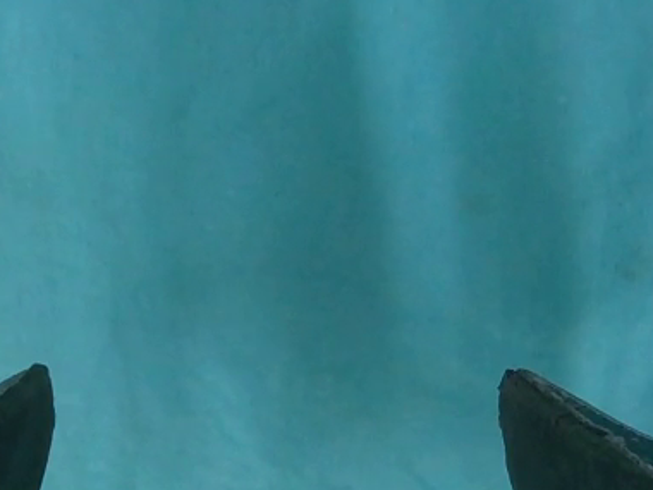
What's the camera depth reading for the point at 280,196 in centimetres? 16.9 cm
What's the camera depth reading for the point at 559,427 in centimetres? 11.8 cm
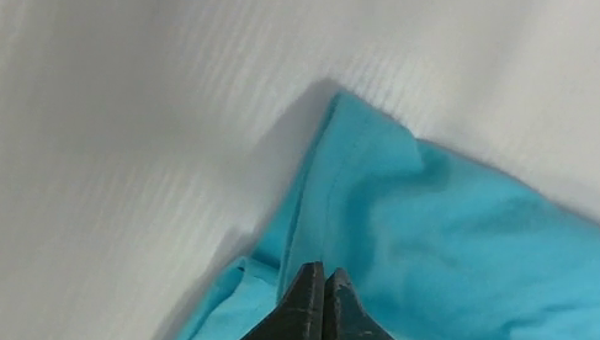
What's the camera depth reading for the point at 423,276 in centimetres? 20.8 cm
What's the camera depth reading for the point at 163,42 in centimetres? 16.1 cm
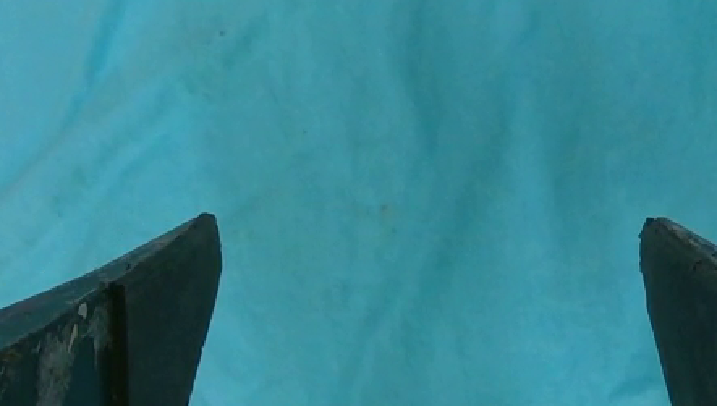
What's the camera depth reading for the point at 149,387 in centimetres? 12.0 cm
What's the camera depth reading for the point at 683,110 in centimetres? 23.6 cm
